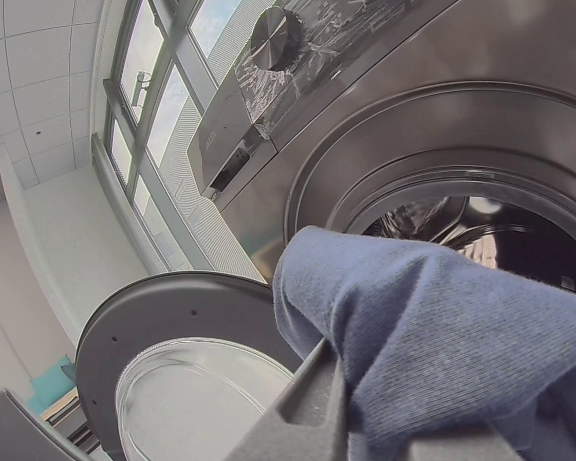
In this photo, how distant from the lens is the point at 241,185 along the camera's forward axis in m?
0.36

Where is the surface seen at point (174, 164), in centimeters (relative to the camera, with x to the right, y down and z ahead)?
(-99.0, -52.9, 226.4)

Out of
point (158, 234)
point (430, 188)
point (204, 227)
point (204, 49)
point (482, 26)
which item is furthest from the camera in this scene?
point (158, 234)

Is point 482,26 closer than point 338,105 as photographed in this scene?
Yes

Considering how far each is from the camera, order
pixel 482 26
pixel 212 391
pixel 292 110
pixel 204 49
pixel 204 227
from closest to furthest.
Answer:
pixel 482 26
pixel 292 110
pixel 212 391
pixel 204 49
pixel 204 227

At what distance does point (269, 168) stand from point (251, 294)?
165 mm

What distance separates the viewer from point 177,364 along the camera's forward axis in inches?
13.85

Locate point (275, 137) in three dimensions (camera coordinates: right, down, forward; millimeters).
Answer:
(-16, -96, 273)

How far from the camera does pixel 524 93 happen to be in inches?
4.31

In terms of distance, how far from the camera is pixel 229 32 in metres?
1.23

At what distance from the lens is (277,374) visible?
357 mm

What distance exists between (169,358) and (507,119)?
1.503ft

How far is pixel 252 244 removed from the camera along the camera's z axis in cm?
42.8

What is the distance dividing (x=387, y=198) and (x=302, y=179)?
9.9 centimetres

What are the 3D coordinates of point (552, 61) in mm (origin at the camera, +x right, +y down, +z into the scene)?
(152, -98, 86)

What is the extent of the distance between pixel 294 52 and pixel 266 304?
0.975ft

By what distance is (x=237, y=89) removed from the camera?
28.3 cm

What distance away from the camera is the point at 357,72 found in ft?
0.58

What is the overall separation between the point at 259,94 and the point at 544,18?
9.98 inches

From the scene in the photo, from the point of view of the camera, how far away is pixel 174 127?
6.564 feet

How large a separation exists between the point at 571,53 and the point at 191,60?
1802 mm

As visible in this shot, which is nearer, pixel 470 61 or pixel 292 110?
pixel 470 61
